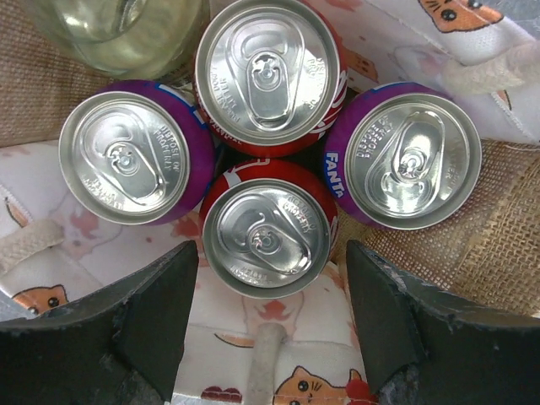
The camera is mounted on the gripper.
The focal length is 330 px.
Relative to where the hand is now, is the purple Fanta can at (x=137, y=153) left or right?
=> left
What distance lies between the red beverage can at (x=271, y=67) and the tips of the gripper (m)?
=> 0.074 m
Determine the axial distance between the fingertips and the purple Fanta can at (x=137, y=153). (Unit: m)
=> 0.018 m
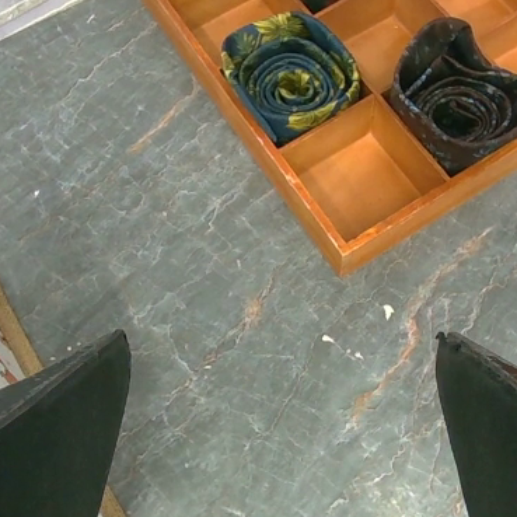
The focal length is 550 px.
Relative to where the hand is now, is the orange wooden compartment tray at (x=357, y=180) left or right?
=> right
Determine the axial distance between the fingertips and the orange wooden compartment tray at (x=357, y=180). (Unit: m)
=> 0.245 m
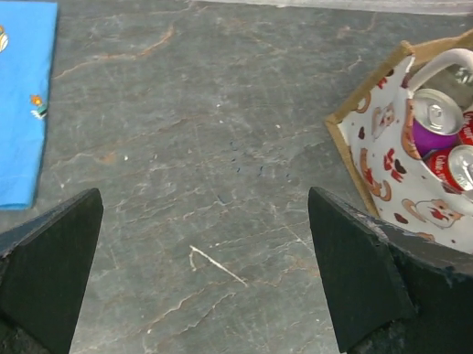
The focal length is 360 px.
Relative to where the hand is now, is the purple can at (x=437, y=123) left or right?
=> right
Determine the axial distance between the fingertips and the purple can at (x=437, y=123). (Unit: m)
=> 0.152 m
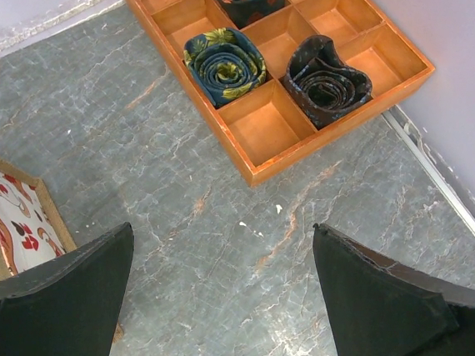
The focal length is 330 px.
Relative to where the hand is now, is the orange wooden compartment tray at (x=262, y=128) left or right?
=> right
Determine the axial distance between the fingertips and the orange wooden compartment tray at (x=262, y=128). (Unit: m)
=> 0.249 m
